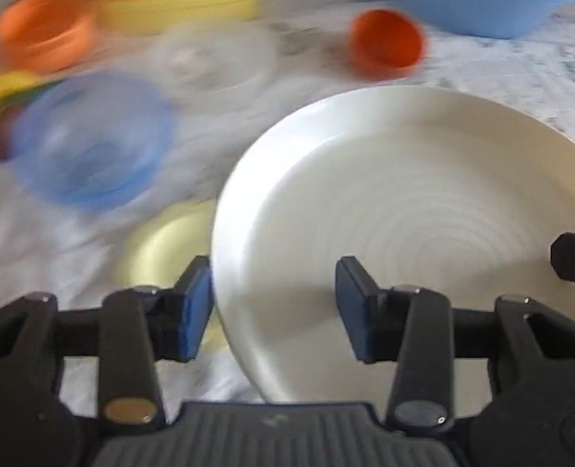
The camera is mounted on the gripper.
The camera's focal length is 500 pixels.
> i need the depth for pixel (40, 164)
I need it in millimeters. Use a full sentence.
From the viewpoint of this photo, pixel (40, 164) is 299 millimeters away.
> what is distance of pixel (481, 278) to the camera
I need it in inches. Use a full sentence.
In camera coordinates, pixel (481, 278) has a depth of 6.9 inches.
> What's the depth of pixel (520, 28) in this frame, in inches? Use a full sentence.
From the viewpoint of this photo, pixel (520, 28) is 16.7 inches away.
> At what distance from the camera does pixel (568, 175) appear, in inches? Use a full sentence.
In camera coordinates, pixel (568, 175) has a depth of 7.7 inches.
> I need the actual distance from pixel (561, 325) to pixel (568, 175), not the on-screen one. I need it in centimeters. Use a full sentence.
From pixel (561, 325) to pixel (568, 175) it is 13.6 centimeters.
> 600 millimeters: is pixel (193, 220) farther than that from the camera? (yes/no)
no
